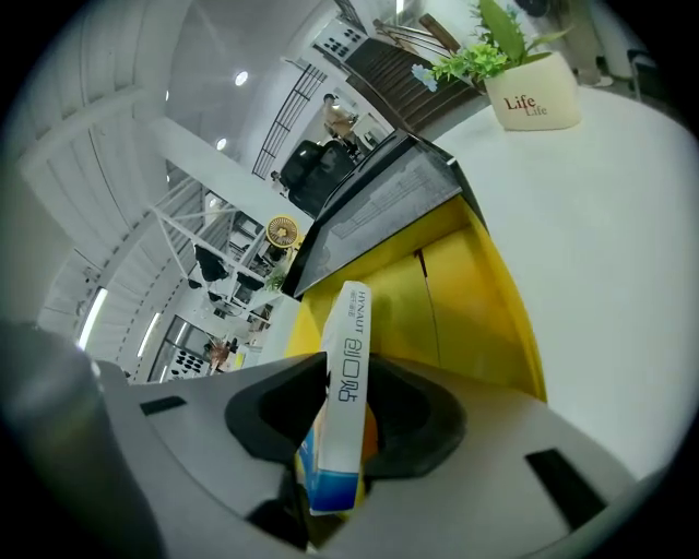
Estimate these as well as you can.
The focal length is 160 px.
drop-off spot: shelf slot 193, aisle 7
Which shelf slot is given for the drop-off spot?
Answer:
Slot 193
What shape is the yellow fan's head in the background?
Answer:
Round
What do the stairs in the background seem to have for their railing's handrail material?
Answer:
Wood, by the look of it
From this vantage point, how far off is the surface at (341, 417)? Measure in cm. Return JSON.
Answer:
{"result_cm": 7.1}
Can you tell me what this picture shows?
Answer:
A gripper holds a slim white and blue box in front of an open yellow-lined container on a white table, with a potted plant and a bright workspace with stairs behind.
